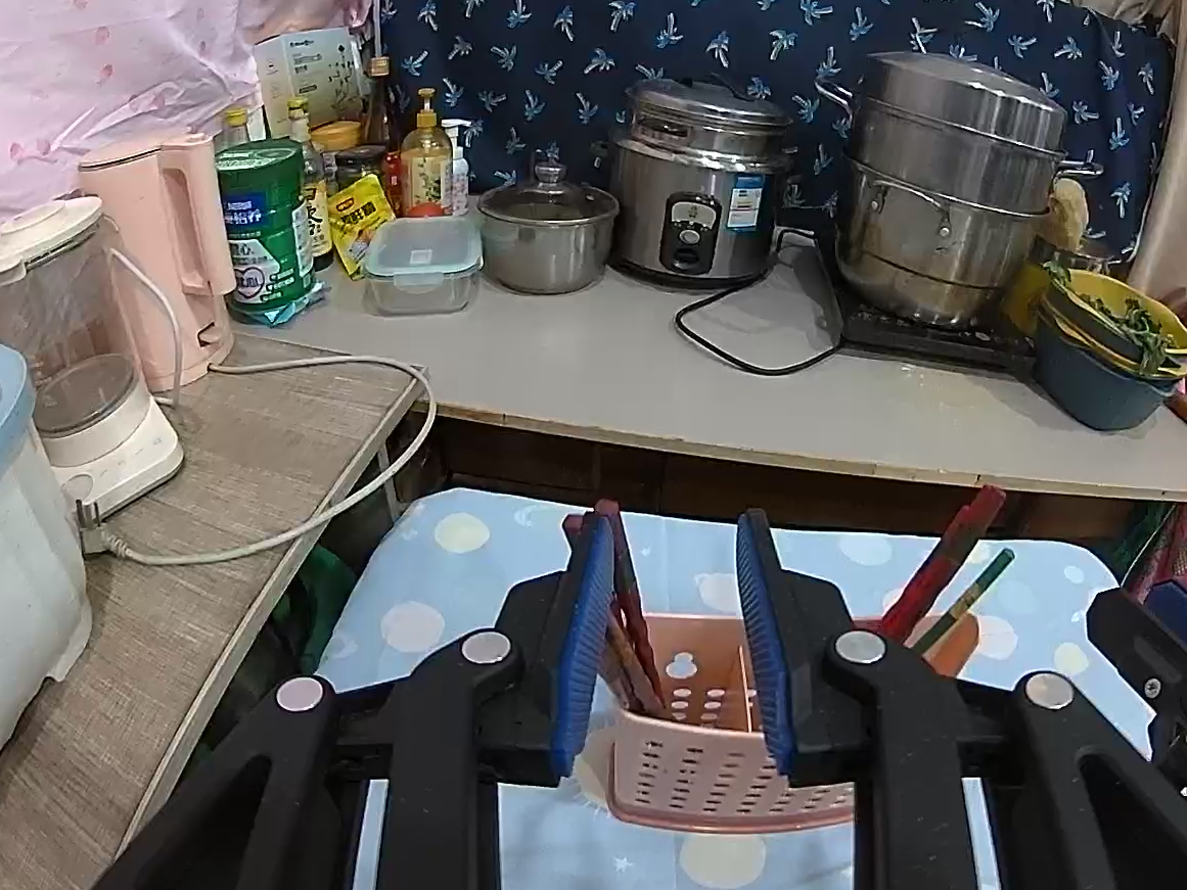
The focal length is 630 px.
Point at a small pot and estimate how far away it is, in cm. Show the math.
Location: (549, 233)
Edge pixels: (548, 160), (548, 294)
Apparent size = 294 - 160 = 134 px
Actual size ≈ 17.6 cm
Distance from the camera = focal length · actual size / apparent size = 630 · 17.6 / 134 = 82.7 cm
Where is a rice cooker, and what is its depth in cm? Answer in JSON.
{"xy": [697, 192], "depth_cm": 77.4}
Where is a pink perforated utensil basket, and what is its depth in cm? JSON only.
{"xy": [723, 764], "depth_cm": 24.9}
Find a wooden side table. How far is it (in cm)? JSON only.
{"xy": [161, 519], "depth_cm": 35.6}
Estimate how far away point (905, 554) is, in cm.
51.9
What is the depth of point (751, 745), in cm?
23.6
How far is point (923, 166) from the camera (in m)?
0.660
